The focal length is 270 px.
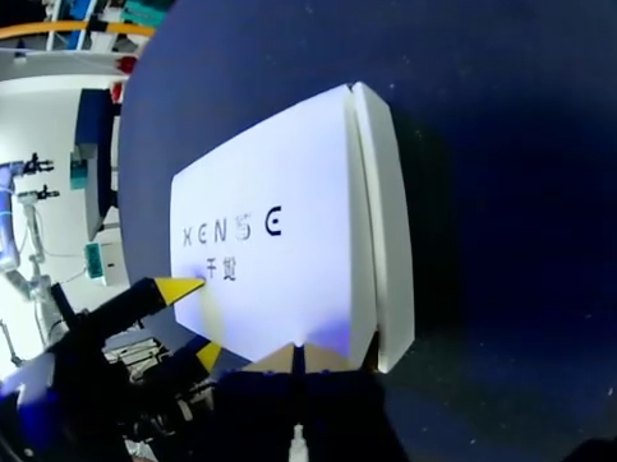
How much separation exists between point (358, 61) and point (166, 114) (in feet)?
1.061

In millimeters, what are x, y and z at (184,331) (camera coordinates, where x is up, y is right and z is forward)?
(-158, -194, 369)

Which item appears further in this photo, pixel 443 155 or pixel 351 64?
pixel 351 64

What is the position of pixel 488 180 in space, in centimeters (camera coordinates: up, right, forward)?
(2.6, 9.2, 11.2)

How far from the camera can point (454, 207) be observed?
0.126 m

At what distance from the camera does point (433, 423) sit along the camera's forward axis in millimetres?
135

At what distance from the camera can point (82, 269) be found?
2042 mm

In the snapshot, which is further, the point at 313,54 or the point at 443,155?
the point at 313,54

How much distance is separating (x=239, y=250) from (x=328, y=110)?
0.288ft

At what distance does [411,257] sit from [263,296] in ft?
0.276

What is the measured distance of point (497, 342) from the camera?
0.112 m

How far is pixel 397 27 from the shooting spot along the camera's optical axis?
0.126m

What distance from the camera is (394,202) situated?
120 mm

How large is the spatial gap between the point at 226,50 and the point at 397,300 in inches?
11.41

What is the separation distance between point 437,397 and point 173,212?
26.0 cm

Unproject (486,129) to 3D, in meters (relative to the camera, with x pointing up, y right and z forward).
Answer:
(0.053, 0.092, 0.109)

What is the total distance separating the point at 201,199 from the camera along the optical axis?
0.181 meters

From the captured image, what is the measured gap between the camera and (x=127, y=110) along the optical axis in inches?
20.80

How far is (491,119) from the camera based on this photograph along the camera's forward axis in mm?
106

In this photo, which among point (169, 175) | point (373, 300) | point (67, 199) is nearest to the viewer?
point (373, 300)

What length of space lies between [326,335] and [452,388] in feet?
0.336

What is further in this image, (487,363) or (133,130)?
(133,130)

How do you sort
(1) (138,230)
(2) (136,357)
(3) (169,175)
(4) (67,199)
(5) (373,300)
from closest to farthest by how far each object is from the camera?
(5) (373,300)
(3) (169,175)
(1) (138,230)
(2) (136,357)
(4) (67,199)
